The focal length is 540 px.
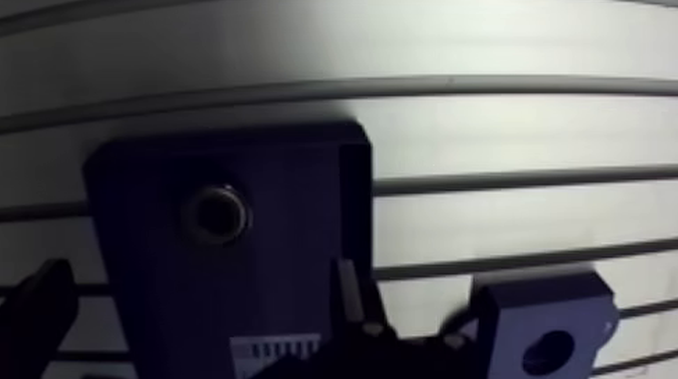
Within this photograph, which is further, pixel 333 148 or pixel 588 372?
pixel 588 372

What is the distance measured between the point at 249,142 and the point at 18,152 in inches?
4.92

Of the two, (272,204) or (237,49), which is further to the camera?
(272,204)

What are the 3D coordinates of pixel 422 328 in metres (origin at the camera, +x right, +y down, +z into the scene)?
(0.049, 0.079, 0.299)

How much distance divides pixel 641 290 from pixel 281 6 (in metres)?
0.28

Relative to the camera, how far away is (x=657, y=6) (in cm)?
23.5

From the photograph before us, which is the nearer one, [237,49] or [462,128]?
[237,49]

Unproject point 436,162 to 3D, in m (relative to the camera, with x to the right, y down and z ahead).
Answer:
(0.048, -0.013, 0.258)

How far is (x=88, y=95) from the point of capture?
0.23 m

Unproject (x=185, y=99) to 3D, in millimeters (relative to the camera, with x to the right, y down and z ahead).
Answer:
(-71, -43, 242)

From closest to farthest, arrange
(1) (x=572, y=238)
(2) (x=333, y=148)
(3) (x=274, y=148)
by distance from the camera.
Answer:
(3) (x=274, y=148) < (2) (x=333, y=148) < (1) (x=572, y=238)

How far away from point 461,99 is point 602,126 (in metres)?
0.08

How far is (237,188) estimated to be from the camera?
0.25 meters

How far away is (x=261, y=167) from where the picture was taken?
0.25m

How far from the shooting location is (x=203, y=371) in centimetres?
29.0

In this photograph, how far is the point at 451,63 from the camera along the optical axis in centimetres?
24.0

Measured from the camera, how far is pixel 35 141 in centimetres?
23.5

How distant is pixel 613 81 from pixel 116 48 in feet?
0.82

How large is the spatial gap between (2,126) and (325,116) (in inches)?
6.62

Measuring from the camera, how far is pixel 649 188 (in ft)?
0.91

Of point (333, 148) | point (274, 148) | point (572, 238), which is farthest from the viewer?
point (572, 238)

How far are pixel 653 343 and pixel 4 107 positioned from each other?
1.428ft

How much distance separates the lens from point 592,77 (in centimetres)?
25.5
